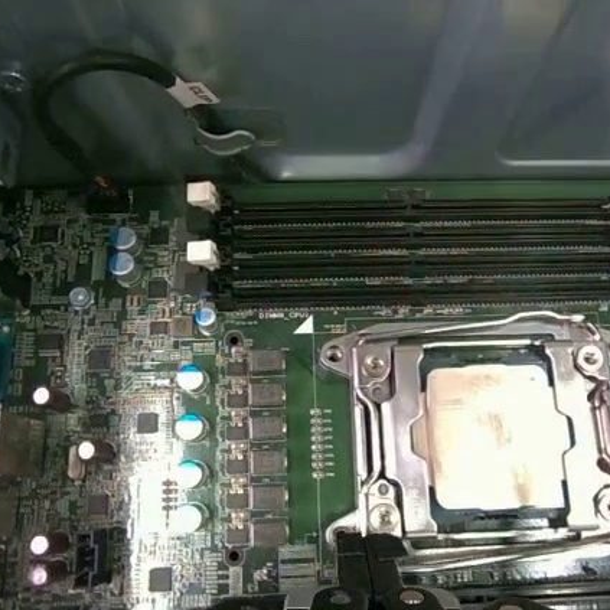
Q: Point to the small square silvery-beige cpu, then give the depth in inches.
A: [495, 437], 6.8 inches
